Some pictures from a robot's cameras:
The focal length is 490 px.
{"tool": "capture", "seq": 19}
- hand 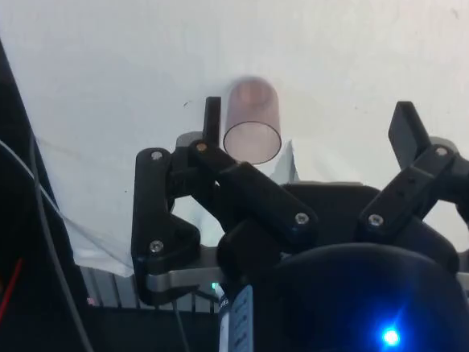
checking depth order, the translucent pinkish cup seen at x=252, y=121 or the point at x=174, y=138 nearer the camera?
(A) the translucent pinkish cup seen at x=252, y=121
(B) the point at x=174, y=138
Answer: (A)
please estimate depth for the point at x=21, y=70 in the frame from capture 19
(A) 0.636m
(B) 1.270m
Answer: (A)
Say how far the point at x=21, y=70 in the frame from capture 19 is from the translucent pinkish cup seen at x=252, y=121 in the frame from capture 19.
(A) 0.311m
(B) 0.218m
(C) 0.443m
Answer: (A)
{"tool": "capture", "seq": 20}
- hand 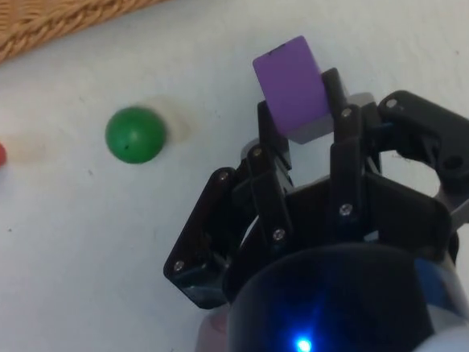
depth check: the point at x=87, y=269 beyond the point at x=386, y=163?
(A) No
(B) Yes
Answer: (B)
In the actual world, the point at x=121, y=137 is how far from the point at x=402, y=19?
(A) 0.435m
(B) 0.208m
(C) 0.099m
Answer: (B)
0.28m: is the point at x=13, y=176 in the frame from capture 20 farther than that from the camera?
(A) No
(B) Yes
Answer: (B)
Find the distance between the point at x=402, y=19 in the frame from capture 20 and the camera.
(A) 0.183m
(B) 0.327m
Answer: (B)
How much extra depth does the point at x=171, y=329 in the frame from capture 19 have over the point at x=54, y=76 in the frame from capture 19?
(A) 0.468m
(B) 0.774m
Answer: (A)
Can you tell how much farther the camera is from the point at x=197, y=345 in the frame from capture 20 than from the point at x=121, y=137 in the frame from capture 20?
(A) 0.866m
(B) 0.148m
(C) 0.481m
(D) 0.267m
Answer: (B)
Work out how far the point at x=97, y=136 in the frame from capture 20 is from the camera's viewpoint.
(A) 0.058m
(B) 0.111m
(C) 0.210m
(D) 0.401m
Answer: (D)
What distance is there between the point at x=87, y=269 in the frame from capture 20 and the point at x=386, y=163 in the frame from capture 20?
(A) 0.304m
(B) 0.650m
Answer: (A)
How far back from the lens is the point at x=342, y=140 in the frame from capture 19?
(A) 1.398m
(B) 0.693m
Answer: (B)
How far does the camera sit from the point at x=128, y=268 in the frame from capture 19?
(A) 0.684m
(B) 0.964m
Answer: (B)
